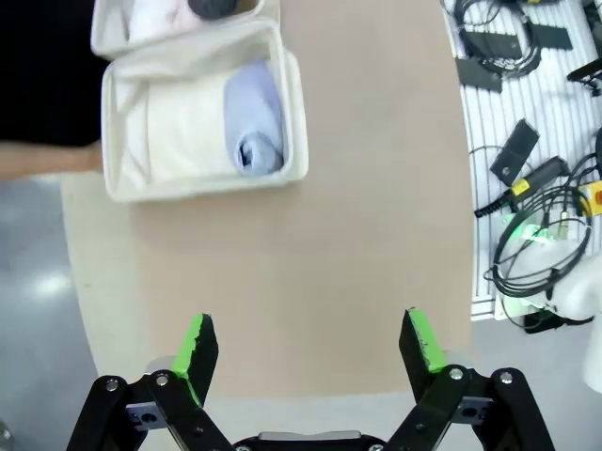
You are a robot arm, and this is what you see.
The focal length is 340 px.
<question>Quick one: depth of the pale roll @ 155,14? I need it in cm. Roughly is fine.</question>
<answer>around 44 cm</answer>
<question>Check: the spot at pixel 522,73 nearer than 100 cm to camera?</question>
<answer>yep</answer>
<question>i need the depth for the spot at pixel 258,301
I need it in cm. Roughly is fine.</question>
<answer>around 57 cm</answer>
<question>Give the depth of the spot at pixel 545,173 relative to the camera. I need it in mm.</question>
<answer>around 593 mm</answer>
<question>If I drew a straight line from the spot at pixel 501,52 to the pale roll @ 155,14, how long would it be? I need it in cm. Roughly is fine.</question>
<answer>around 70 cm</answer>
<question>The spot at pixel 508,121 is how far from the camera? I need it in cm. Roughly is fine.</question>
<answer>around 62 cm</answer>
